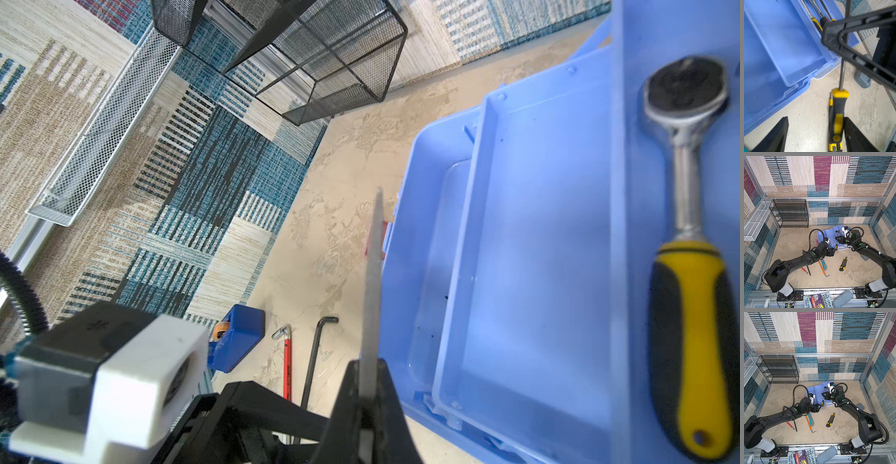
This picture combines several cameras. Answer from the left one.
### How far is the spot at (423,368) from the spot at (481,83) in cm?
~36.3 centimetres

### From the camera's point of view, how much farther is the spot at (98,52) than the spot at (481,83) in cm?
~12.6 centimetres

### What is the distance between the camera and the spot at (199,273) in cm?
~65.6 centimetres

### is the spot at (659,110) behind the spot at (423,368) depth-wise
No

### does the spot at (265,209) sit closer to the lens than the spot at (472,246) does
No

